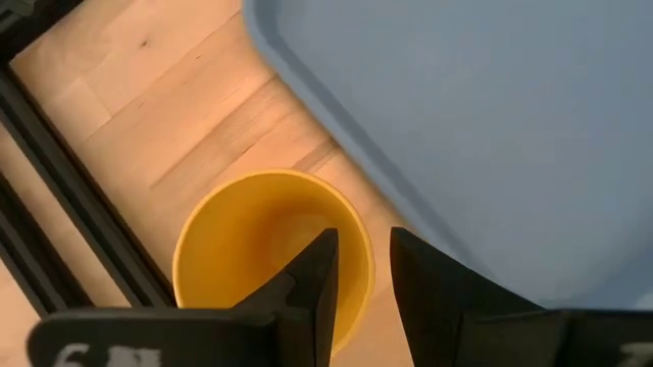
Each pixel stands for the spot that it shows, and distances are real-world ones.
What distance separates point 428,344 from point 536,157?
213 millimetres

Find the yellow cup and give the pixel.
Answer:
(267,243)

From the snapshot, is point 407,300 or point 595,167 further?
point 595,167

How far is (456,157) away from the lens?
23.5cm

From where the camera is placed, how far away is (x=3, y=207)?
0.234 m

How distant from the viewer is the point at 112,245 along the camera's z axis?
0.229 m

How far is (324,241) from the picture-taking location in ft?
0.309

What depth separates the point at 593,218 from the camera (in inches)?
8.89

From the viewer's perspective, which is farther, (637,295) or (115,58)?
(115,58)

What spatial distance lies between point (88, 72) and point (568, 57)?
368mm

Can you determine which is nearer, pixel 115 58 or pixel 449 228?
pixel 449 228

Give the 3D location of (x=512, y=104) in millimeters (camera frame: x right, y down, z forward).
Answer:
(133, -60, 237)

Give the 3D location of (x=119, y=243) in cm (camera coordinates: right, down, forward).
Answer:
(-14.6, 3.9, 22.9)

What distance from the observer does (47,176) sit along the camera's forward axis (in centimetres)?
23.5

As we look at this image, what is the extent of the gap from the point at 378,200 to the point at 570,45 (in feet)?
0.599

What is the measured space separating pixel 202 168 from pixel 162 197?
0.037 meters

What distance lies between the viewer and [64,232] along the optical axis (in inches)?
9.37

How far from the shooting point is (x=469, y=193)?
0.762ft
